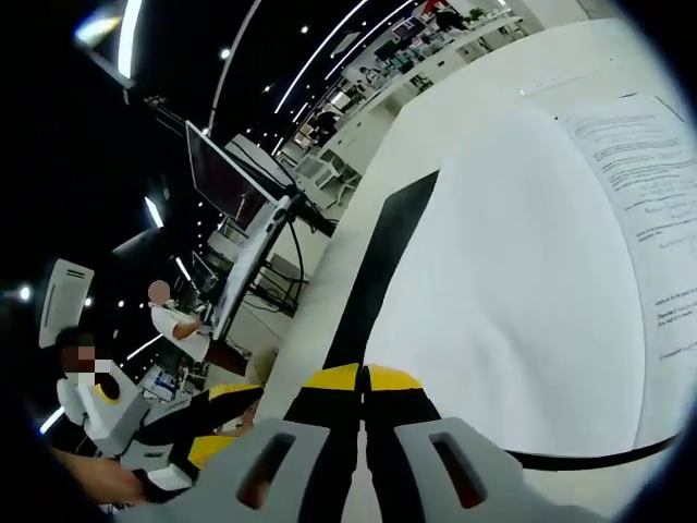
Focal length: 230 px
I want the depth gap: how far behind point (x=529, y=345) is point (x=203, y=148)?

about 20.3 centimetres

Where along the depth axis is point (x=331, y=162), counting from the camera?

about 276.9 centimetres

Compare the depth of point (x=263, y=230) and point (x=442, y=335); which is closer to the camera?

point (x=442, y=335)

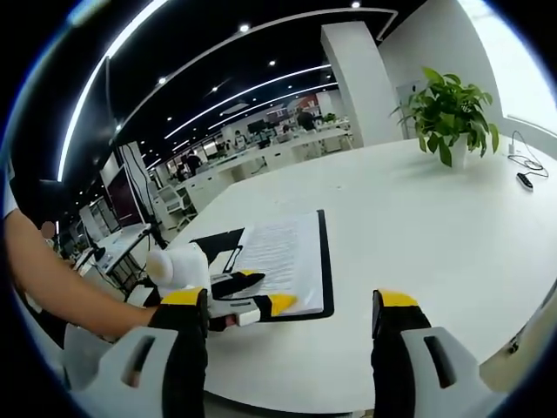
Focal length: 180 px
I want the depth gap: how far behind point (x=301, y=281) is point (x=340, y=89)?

about 224.0 centimetres

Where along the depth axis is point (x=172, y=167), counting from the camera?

about 503.5 centimetres

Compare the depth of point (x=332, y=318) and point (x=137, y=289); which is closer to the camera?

point (x=332, y=318)

